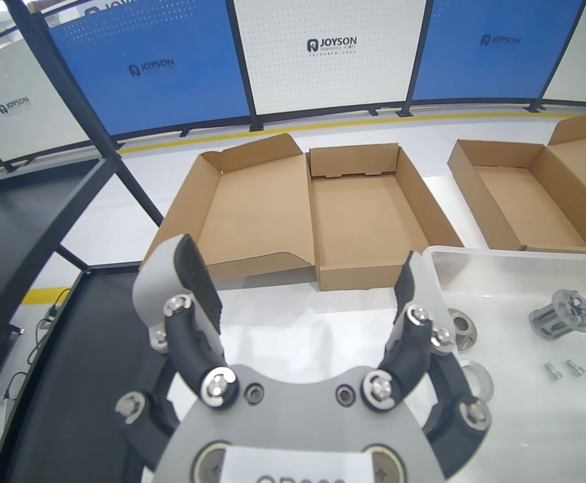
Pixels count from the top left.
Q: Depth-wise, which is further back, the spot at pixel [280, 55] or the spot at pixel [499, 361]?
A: The spot at pixel [280, 55].
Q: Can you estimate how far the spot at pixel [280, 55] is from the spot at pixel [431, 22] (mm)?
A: 1099 mm.
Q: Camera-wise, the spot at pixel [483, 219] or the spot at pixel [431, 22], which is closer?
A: The spot at pixel [483, 219].
